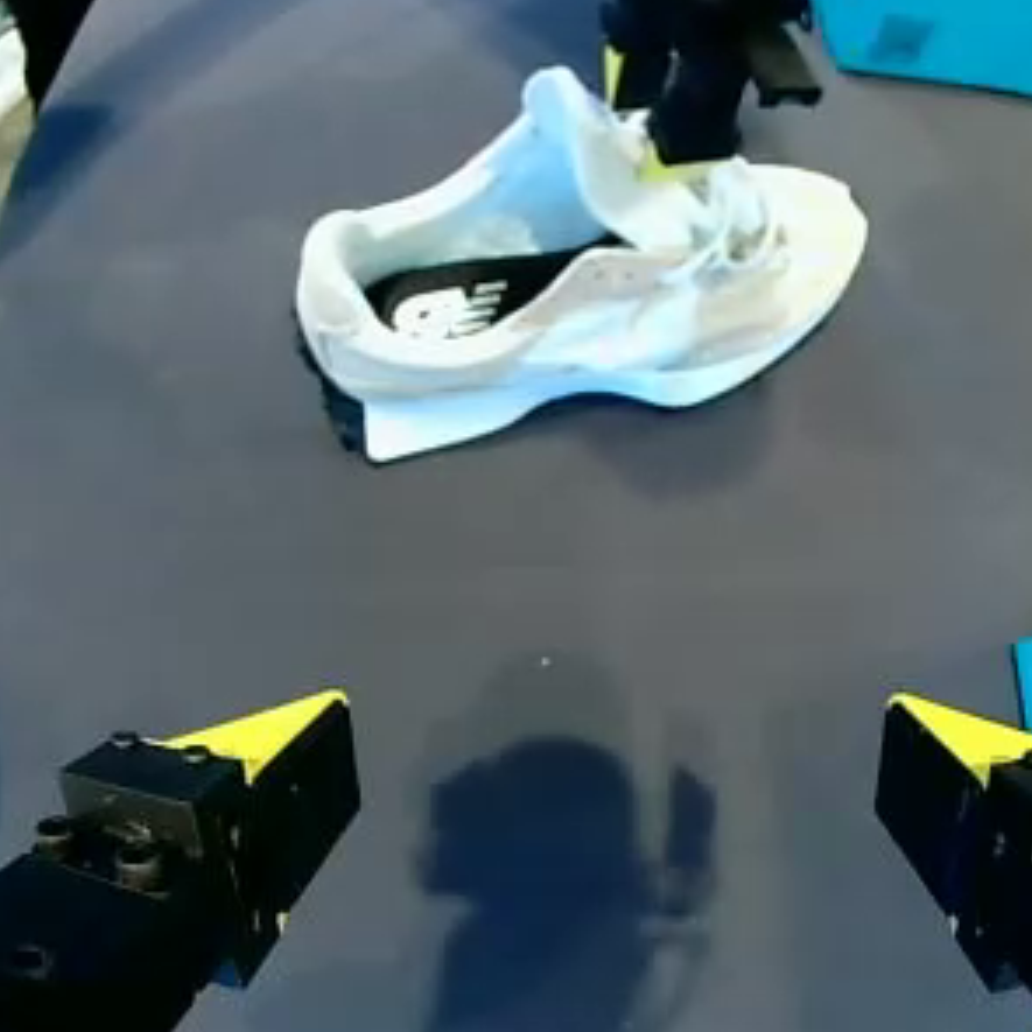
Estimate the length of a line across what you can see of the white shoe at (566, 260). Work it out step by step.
True size ≈ 14.7 cm
Opposite edges: (491, 147), (661, 404)
Size in pixels = sqrt((661 - 491)^2 + (404 - 147)^2) = 308 px
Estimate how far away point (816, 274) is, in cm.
35.1
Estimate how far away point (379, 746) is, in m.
0.308
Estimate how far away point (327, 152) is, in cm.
41.9
